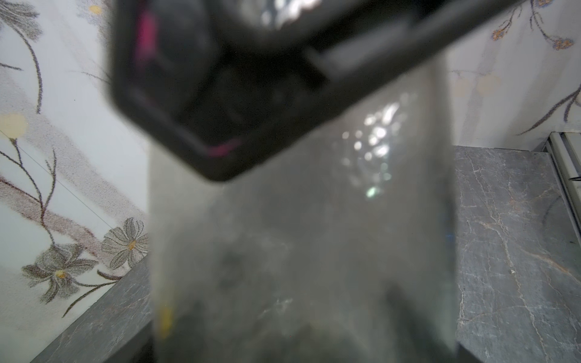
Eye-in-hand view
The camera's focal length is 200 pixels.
> Give the depth of the spot at pixel column 480, row 192 relative to the camera. Give it in m.
0.394
> For the spot at pixel column 506, row 201 and the spot at pixel column 499, row 343, which is farther from the camera?
spot at pixel column 506, row 201
> What's the length of the vector from the spot at pixel column 506, row 201 to the spot at pixel column 480, row 192 (m)?
0.037
